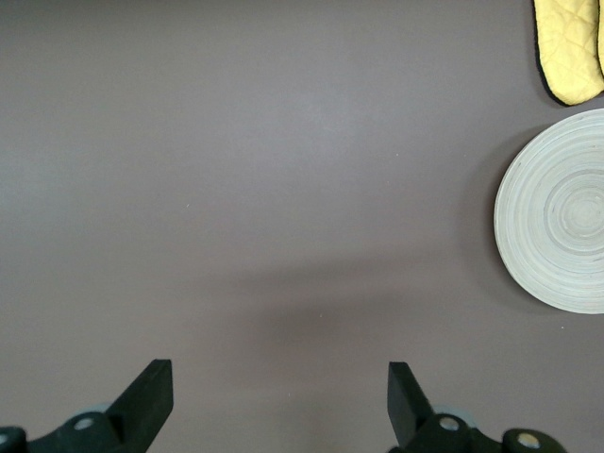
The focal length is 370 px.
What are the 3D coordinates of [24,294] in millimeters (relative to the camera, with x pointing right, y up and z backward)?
(-470, -108, -606)

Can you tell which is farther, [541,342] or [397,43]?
[541,342]

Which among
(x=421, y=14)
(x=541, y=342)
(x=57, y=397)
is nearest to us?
(x=421, y=14)

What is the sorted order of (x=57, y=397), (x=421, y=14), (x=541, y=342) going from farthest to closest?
1. (x=57, y=397)
2. (x=541, y=342)
3. (x=421, y=14)

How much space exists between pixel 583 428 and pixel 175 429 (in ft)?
2.229

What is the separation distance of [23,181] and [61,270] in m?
0.154

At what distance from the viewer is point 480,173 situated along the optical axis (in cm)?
55.1

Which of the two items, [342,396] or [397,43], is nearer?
[397,43]

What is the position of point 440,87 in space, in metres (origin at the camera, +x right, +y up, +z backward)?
(0.200, 0.212, -0.538)

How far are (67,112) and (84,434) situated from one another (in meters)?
0.609

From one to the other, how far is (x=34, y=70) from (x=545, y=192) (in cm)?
80.1

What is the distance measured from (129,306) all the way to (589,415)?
771 mm

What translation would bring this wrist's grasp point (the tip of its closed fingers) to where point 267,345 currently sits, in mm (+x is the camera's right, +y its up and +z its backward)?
(-51, -127, -435)

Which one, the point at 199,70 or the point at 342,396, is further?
the point at 342,396

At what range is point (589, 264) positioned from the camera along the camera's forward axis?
0.554m

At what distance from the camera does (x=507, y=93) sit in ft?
1.756

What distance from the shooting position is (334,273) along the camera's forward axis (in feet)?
1.900

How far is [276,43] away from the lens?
0.540m

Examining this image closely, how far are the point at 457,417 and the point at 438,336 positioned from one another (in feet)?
1.715

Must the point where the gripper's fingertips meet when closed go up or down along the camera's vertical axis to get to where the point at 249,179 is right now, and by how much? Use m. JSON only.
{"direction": "up", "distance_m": 0.141}

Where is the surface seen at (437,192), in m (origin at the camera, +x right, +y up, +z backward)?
(0.202, 0.057, -0.557)

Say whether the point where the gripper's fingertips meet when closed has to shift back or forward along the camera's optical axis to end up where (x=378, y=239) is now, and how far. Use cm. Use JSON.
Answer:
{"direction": "forward", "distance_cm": 40.5}

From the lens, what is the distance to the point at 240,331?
59.8cm

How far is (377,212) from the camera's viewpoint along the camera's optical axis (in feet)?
1.852

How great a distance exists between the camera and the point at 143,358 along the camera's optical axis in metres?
0.611

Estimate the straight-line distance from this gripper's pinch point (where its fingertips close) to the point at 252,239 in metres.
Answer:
0.423

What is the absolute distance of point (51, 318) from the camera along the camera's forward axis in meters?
0.609
